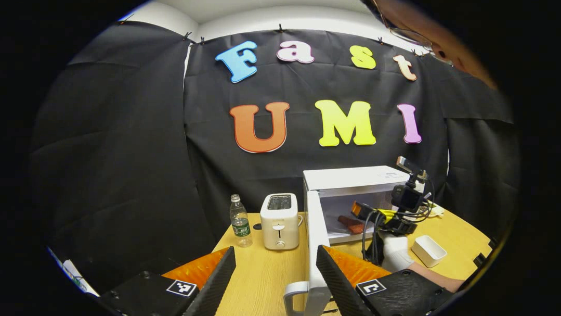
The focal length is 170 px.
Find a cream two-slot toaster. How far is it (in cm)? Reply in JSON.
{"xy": [280, 220], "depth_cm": 48.1}
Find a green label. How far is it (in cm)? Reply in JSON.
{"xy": [240, 220], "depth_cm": 50.8}
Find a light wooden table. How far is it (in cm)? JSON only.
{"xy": [260, 299], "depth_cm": 30.2}
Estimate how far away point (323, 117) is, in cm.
81.2
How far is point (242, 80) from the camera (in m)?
0.749
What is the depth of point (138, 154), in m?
0.519
